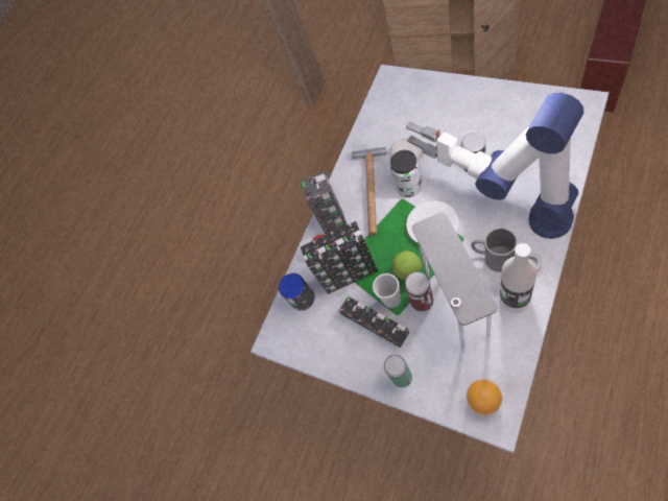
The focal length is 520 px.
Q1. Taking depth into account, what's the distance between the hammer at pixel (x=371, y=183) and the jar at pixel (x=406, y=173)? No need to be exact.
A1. Around 16 centimeters

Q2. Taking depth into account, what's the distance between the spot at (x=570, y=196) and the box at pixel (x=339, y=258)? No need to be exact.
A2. Around 59 centimeters

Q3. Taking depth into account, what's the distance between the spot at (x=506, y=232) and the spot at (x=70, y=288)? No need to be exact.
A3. Around 222 centimeters

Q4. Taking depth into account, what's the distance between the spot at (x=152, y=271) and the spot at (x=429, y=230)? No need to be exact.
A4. Around 176 centimeters

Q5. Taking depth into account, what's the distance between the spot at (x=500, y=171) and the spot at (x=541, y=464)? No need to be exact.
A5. Around 112 centimeters

